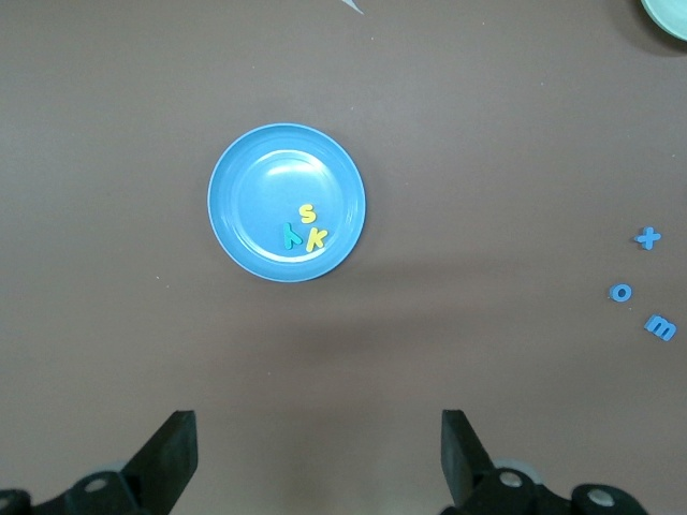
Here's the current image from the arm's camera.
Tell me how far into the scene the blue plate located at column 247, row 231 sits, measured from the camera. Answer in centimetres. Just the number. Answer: 54.1
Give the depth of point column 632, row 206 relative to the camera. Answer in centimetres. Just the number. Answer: 53.4
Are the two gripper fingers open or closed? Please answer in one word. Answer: Open
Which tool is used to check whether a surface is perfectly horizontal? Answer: A spirit level
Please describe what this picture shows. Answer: A blue plate holding a few small colourful letters rests on a plain grey-brown surface, with three small blue pieces to the right, part of a pale turquoise object in the top right corner, and two dark gripper fingers at the bottom.
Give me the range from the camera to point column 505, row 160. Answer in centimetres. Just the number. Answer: 52.6
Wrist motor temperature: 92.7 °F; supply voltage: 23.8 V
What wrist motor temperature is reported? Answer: 92.7 °F
